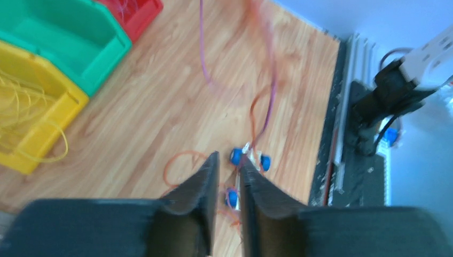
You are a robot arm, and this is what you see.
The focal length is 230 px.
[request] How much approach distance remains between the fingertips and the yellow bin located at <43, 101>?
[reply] Around 15.1 cm to go.
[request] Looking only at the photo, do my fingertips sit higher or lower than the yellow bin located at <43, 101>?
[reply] The fingertips are lower in the photo.
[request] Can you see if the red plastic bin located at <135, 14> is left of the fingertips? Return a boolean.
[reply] True
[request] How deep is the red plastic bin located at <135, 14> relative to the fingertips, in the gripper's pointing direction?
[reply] About 32.1 cm, forward only.
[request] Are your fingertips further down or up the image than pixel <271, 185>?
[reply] The fingertips are further up in the image.
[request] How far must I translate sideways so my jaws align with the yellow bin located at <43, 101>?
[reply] 26.1 cm left to line up with the yellow bin located at <43, 101>.
